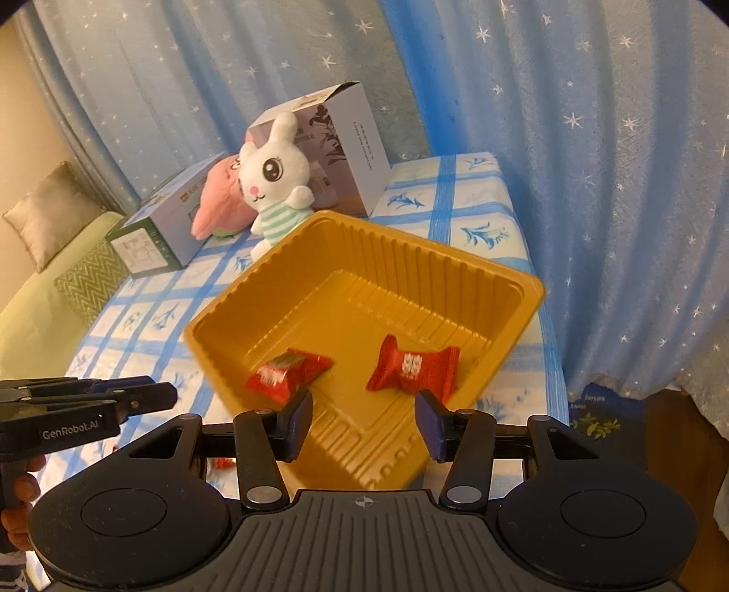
sensor-to-white label at <269, 373> distance - 28.1 centimetres.
depth at the gold plastic tray at <283, 283> - 37.4 centimetres.
the white label at <269, 373> distance from the gold plastic tray at <283, 283> - 12.7 centimetres.
camera proximity the point at <603, 466> vs the white emblem at <413, 369> - The point at <603, 466>.
